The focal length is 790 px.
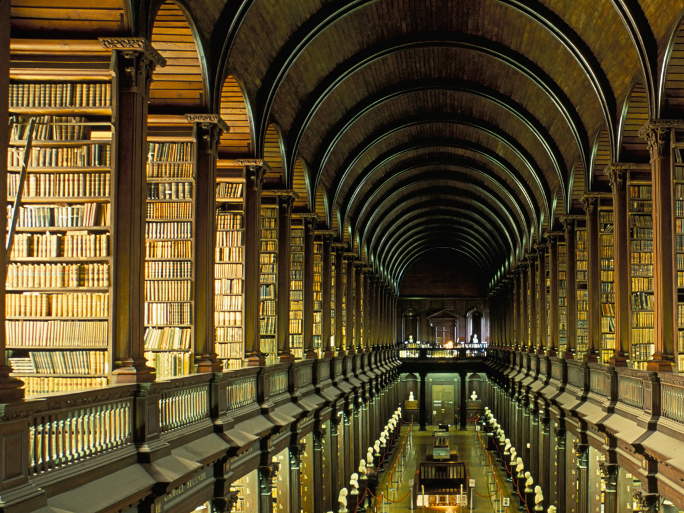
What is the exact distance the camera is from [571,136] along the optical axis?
15.1m

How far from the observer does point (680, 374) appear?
8.66 metres

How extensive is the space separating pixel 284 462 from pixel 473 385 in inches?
1248

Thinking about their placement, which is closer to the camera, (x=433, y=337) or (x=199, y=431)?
(x=199, y=431)

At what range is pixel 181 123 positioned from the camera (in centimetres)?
954

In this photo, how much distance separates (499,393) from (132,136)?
1044 inches

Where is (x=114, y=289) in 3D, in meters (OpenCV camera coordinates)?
(-1.91, 0.28, 7.02)

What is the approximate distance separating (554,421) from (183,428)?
9724 mm

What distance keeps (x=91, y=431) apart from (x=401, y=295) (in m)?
42.5

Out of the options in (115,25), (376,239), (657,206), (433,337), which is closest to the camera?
(115,25)

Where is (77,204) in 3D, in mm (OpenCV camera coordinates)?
(-2338, -468, 7434)

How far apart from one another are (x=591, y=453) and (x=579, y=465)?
2.09 feet

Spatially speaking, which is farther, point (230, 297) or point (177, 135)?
point (230, 297)

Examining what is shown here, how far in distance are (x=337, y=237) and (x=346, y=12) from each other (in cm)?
933

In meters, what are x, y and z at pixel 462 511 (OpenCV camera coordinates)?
(3.08, 6.55, 20.07)

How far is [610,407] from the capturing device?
34.3 feet

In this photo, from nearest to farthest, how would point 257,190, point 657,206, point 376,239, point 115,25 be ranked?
point 115,25, point 657,206, point 257,190, point 376,239

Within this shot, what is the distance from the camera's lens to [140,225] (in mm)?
7285

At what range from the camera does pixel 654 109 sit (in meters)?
8.93

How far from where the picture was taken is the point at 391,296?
4249cm

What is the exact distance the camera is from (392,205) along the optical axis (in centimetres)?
3021

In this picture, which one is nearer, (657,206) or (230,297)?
(657,206)

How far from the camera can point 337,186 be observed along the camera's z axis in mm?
19927
